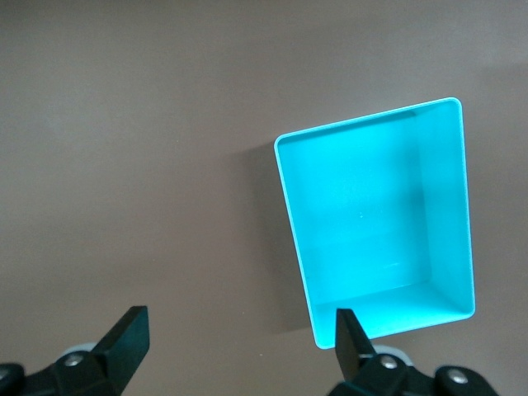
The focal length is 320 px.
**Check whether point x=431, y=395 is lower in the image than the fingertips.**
yes

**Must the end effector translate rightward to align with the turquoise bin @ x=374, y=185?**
yes

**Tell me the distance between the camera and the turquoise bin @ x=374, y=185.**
519 mm

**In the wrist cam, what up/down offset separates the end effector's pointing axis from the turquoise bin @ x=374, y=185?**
up: 41 mm

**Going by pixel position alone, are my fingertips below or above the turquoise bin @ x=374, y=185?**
below

